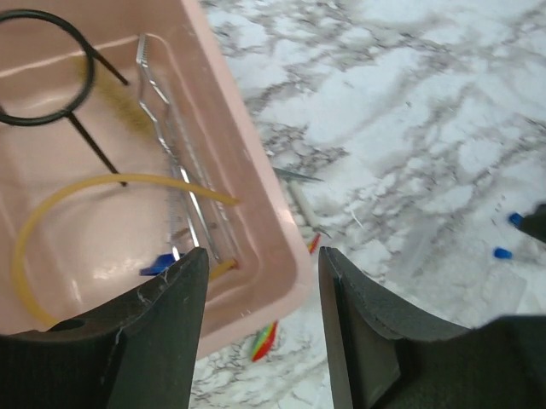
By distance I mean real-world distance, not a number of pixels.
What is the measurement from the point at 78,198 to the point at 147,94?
120 millimetres

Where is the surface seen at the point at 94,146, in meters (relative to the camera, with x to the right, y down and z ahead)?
(-0.140, -0.046, 0.293)

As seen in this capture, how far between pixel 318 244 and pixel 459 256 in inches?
6.81

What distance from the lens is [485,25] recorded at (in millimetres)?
486

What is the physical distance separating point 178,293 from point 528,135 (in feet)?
1.729

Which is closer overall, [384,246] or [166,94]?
[166,94]

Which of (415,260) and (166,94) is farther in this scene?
(415,260)

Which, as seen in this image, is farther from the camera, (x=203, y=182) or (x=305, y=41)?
(x=305, y=41)

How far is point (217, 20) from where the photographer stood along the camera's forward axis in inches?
16.36

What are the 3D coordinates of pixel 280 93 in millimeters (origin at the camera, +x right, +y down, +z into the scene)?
(8, -125, 415)

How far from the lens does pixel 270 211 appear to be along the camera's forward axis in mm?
252

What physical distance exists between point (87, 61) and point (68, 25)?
0.028m

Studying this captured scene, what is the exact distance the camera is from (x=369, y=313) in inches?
3.15

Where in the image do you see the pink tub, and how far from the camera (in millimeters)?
[255, 170], 249 millimeters

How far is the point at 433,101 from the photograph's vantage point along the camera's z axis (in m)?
0.452

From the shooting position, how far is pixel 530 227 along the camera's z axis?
27.6 cm

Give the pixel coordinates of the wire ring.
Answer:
[25, 68]

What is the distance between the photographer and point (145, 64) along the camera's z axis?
1.181 ft

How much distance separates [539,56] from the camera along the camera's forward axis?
0.495 meters
